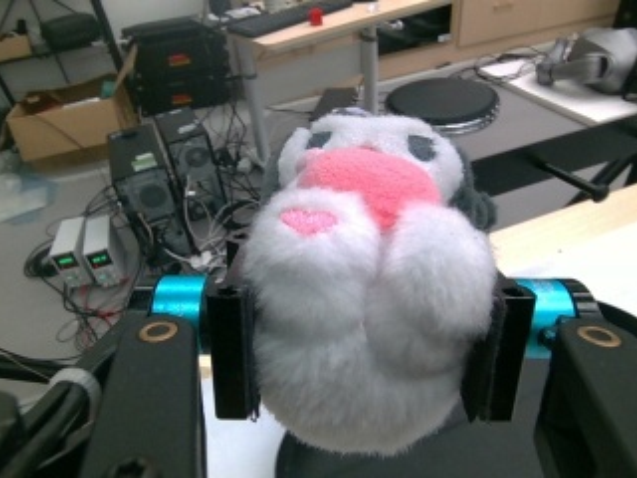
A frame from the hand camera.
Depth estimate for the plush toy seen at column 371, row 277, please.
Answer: 2.9 in
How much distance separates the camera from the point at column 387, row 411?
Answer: 2.9 in
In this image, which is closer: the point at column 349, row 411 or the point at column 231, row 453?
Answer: The point at column 349, row 411
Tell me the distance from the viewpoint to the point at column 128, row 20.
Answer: 98.3 in
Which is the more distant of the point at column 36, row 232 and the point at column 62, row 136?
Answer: The point at column 62, row 136
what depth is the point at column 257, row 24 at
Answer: 51.9 in
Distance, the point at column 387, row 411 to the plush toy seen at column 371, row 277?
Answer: 0.9 in
